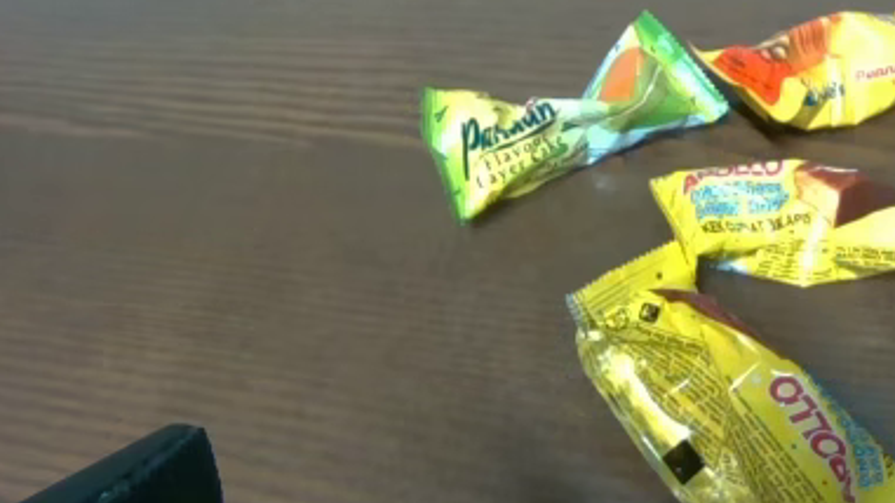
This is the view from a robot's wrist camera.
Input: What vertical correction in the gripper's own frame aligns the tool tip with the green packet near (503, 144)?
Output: 3.7 centimeters down
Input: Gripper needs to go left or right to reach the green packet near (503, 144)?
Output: Left
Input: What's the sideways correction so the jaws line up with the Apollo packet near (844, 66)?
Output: 11.6 centimeters to the right
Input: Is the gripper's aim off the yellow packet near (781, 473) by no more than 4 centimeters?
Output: No
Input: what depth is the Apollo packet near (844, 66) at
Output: Approximately 31.1 centimeters
